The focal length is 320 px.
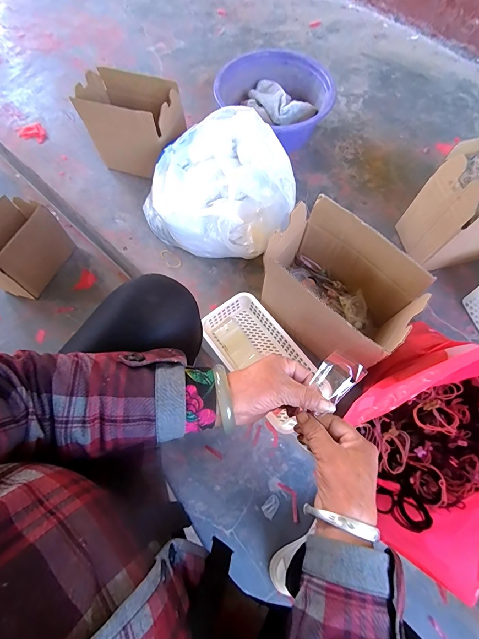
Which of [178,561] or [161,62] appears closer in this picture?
[178,561]

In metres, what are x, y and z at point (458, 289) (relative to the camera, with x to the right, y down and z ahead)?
(0.481, -0.066, 0.704)

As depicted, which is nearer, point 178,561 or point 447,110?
point 178,561

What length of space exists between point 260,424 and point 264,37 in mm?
1178

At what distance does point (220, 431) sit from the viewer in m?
0.771

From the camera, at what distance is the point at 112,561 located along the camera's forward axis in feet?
0.712

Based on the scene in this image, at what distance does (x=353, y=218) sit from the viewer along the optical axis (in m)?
0.502

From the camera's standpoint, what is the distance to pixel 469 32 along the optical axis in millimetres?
960

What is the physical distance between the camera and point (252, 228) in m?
0.605

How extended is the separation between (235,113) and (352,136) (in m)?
0.410

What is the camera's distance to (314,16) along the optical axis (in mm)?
1072

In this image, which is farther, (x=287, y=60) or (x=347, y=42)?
(x=347, y=42)

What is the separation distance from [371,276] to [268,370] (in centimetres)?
33.0

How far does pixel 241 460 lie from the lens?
756mm

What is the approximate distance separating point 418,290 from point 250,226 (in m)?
0.309

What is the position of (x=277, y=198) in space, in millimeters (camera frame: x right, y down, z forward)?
(82, -261, 688)

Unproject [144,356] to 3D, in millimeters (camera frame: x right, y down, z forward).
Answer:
(-103, 40, 347)

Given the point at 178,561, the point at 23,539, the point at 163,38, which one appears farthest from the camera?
the point at 163,38

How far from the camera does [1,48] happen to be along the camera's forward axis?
1.018 meters

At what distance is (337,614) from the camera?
0.782 feet

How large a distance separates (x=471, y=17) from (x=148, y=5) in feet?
3.282

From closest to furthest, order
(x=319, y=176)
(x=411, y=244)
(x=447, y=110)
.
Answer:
(x=411, y=244) → (x=319, y=176) → (x=447, y=110)

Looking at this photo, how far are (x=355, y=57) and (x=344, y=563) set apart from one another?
1.270 meters
